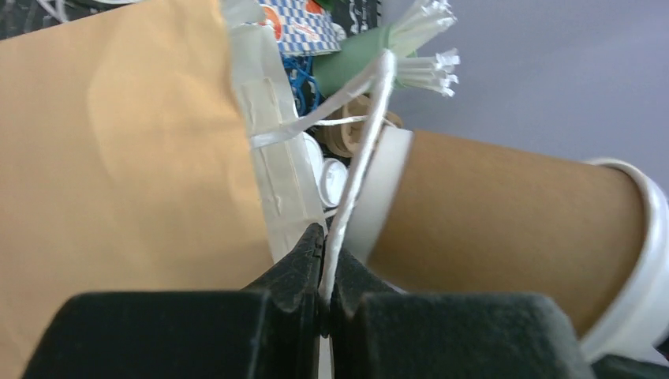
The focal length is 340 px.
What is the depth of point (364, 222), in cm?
12.7
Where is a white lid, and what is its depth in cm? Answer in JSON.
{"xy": [335, 171], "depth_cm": 60.8}
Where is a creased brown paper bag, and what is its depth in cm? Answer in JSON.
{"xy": [166, 216], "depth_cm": 17.7}
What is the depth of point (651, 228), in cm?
10.2
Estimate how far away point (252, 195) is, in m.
0.189
